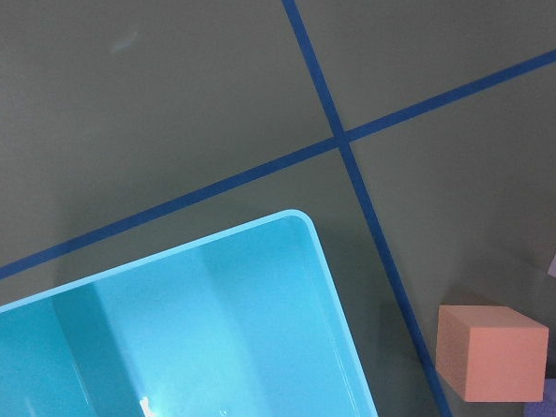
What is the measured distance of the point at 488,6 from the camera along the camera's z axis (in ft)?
1.22

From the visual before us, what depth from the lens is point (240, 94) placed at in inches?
14.49

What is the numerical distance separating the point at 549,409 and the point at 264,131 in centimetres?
32.6

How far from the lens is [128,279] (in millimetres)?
373

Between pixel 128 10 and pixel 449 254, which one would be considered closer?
pixel 128 10

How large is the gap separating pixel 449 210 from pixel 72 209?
32.6 cm

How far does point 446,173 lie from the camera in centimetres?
38.0

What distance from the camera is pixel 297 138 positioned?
373mm

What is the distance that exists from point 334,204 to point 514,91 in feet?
0.61

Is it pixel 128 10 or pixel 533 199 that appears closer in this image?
pixel 128 10

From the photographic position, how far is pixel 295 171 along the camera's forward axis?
0.38 m

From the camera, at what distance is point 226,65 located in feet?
1.20

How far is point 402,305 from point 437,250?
0.191 ft

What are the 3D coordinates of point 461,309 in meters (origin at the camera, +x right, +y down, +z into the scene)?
(0.159, 0.088, 0.374)

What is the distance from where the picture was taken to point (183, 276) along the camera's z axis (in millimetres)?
375

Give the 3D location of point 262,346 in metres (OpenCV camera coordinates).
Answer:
(-0.013, 0.121, 0.379)

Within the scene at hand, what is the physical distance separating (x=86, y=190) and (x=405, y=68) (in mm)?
290

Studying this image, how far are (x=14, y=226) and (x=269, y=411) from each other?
0.27 metres

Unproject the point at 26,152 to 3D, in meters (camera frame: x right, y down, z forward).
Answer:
(-0.210, -0.047, 0.365)

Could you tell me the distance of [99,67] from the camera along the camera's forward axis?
36.3cm
